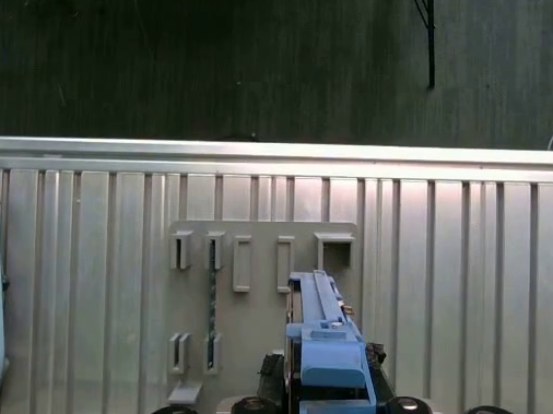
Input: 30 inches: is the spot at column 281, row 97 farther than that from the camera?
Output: yep
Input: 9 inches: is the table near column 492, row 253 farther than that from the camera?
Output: yep
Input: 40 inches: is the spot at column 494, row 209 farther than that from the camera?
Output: nope
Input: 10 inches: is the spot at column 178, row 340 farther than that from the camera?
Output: yep
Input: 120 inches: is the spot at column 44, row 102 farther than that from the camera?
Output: nope
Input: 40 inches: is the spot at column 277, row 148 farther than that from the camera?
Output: nope
